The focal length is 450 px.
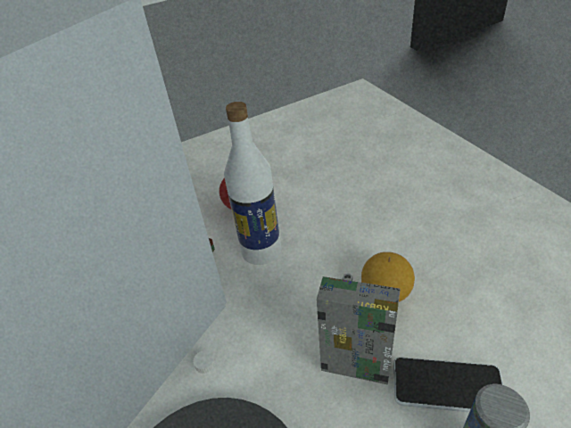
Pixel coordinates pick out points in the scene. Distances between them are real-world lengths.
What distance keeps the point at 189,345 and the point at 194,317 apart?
0.05 m

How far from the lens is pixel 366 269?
71.8 cm

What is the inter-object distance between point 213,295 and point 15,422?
31.6 centimetres

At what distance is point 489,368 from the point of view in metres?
0.64

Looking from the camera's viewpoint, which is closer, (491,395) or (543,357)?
(491,395)

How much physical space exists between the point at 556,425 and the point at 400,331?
0.743 feet

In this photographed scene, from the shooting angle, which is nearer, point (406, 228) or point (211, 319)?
point (211, 319)

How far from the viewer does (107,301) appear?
0.52m

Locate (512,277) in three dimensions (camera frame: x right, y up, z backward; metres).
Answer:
(0.379, -0.106, -0.758)

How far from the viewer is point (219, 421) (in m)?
0.61

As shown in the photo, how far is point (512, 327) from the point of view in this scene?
0.69 m

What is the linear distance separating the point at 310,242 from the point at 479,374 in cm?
36.0

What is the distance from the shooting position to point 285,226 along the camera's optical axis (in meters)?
0.90

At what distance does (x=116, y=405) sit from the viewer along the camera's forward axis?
59.3cm

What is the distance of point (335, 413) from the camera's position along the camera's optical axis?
61.7 centimetres

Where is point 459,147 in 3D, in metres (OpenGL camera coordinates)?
(0.398, 0.152, -1.041)

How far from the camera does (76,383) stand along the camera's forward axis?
0.52m

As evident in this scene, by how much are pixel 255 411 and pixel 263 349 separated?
0.351ft

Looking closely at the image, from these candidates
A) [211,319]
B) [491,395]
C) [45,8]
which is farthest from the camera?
[211,319]

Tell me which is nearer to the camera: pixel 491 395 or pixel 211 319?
pixel 491 395

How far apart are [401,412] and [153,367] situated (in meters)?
0.35

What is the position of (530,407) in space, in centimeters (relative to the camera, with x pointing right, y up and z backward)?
(32.4, -25.5, -60.1)

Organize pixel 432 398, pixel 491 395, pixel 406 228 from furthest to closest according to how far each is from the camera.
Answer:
pixel 406 228 → pixel 432 398 → pixel 491 395
